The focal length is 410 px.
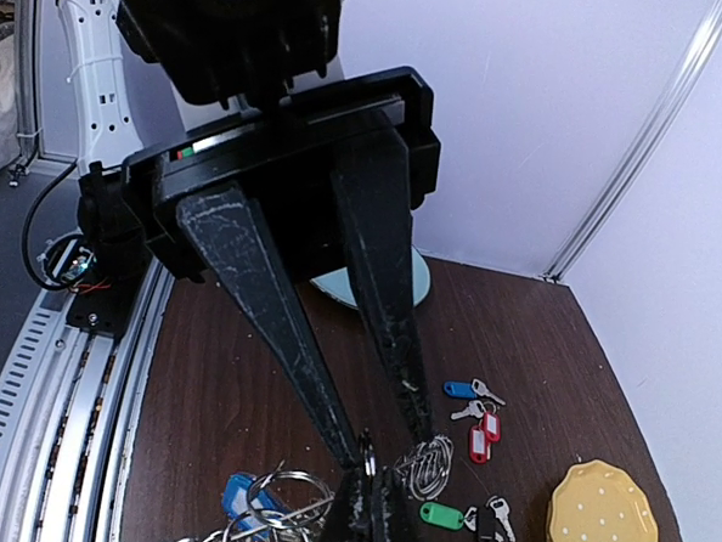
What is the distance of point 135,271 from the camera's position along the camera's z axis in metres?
0.431

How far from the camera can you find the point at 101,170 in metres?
0.321

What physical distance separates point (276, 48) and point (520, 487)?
488 millimetres

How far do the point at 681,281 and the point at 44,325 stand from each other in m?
0.871

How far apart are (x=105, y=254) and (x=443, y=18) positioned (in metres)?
0.516

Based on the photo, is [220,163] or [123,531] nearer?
[220,163]

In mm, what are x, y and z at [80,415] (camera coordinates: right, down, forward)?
(-263, 136, 309)

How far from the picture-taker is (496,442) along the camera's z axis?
443mm

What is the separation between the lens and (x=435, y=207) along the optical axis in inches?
27.37

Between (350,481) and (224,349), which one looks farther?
(224,349)

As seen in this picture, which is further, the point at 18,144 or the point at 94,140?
the point at 18,144

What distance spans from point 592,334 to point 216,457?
0.654 m

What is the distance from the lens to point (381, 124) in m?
0.107

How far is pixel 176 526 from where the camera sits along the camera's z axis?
0.277 metres

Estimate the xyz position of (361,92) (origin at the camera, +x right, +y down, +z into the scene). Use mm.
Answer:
(0, -53, 115)

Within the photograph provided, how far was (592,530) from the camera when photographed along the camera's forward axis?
1.209 ft

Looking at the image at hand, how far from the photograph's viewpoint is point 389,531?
0.065 m

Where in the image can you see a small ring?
[366,451]
